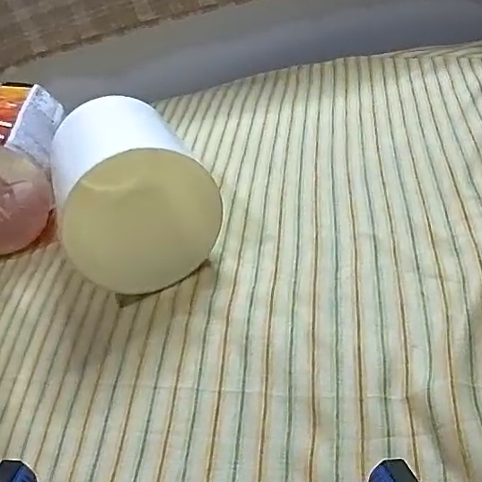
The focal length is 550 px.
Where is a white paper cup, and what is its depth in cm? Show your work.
Location: (141, 209)
Edge pixels: (63, 250), (184, 145)
Span in the image = sqrt((184 - 63)^2 + (250 - 145)^2) = 160 px
Actual span ≈ 6.8 cm
Distance = focal length * actual span / span in the image = 550 * 6.8 / 160 = 23.4 cm
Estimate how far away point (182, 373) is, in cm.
22.4
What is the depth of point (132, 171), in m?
0.219
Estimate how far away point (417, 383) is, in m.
0.187
